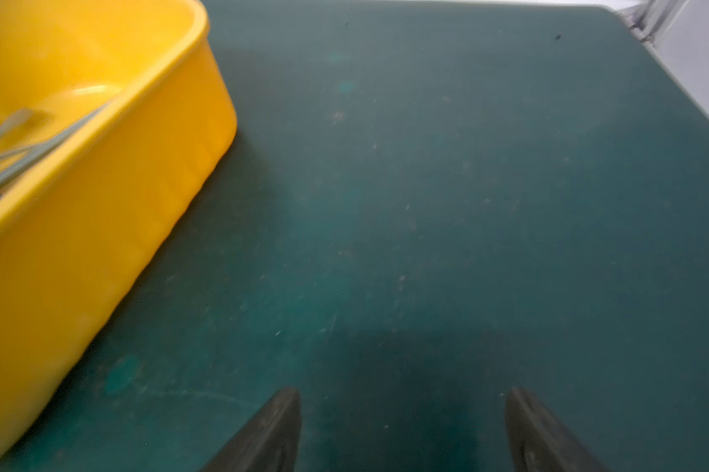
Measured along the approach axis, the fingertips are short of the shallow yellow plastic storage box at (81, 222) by 3.7 centimeters.
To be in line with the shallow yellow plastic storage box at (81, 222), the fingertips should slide 12.0 centimeters to the left.
